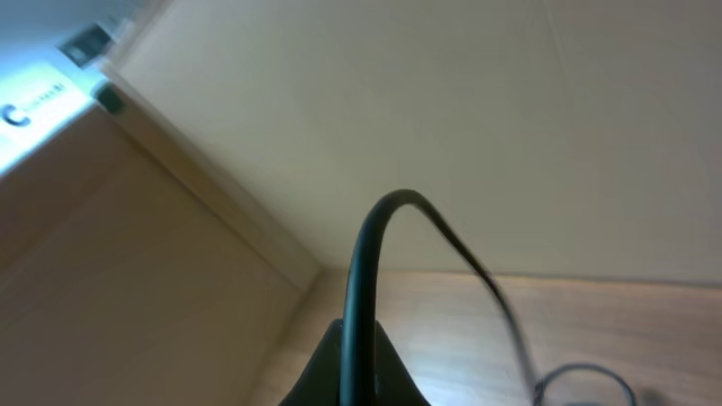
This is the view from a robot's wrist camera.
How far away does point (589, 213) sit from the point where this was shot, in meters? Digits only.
0.545
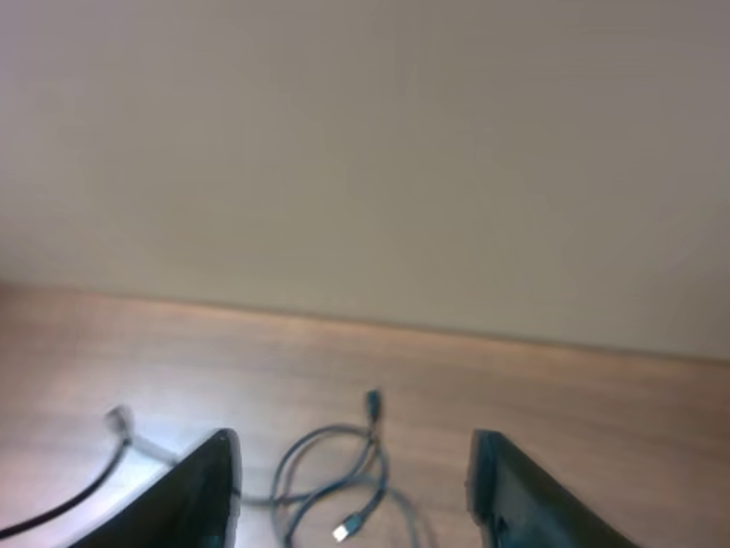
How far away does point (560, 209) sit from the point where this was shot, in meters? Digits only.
0.479
